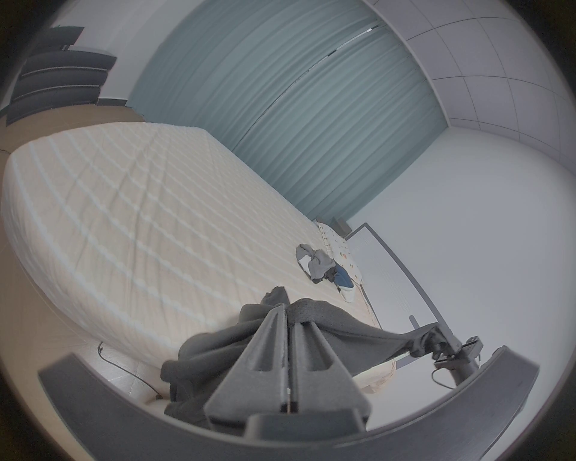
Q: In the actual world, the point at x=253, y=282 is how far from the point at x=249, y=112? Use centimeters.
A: Approx. 165 centimeters
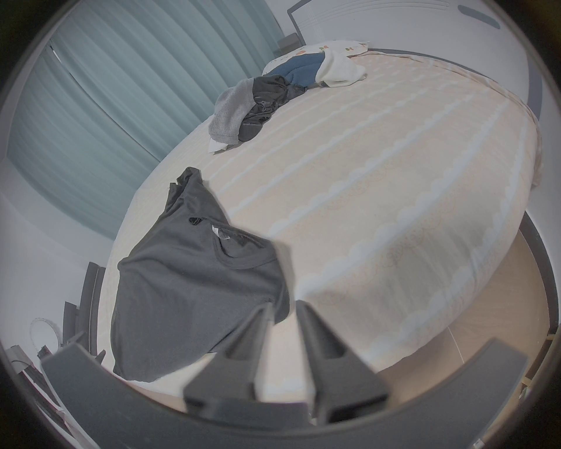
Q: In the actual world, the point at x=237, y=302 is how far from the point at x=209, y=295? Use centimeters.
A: Approx. 6 centimeters
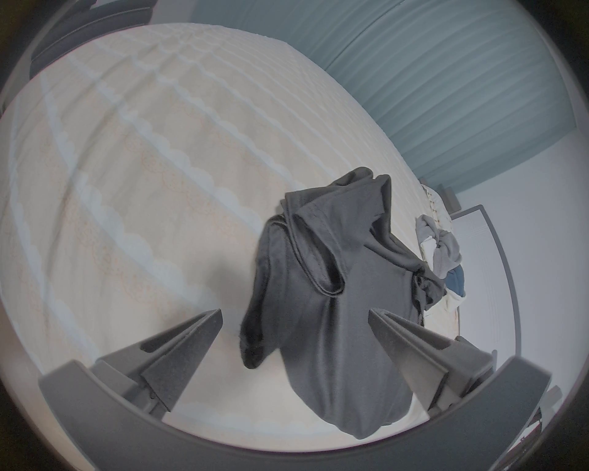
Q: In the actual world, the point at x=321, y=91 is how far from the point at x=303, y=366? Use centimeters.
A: Approx. 66 centimeters
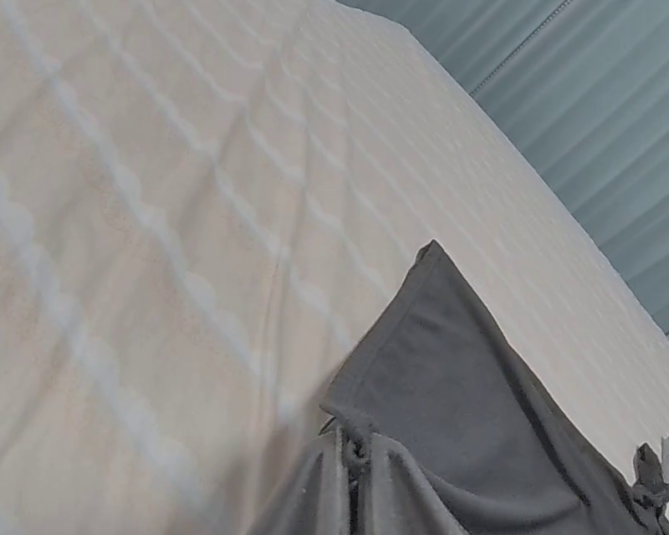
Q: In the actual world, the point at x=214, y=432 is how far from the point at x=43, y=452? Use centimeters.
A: Approx. 8 centimeters
